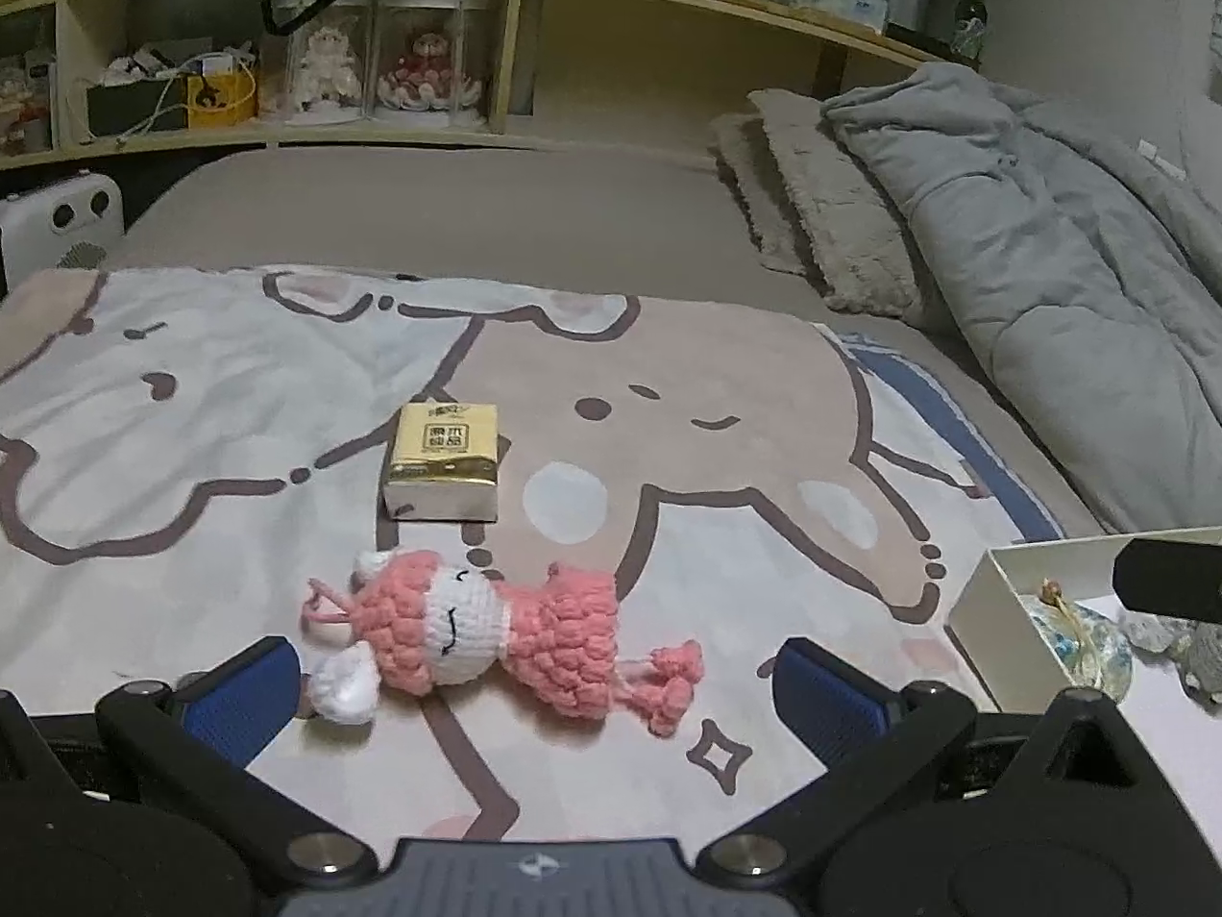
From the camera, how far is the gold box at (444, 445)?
about 35.5 cm

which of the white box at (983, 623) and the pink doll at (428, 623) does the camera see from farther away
the white box

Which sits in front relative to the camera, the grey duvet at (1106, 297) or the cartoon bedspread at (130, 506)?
the cartoon bedspread

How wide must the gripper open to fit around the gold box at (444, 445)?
about 5.2 cm

